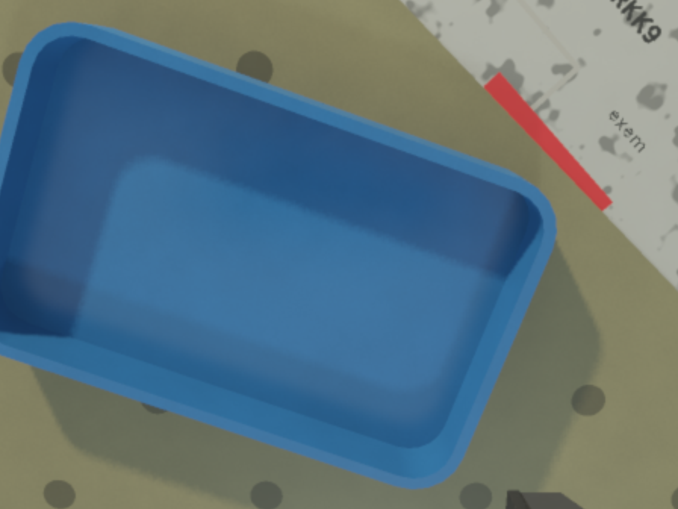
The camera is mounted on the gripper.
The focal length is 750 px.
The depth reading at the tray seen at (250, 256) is 23 centimetres.
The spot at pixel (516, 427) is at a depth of 24 centimetres.
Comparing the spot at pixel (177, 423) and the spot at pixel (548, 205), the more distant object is the spot at pixel (177, 423).
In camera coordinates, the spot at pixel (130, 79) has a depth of 21 centimetres.
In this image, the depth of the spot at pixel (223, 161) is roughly 22 centimetres.
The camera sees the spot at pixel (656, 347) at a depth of 23 centimetres.
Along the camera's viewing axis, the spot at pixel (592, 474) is 25 centimetres out.
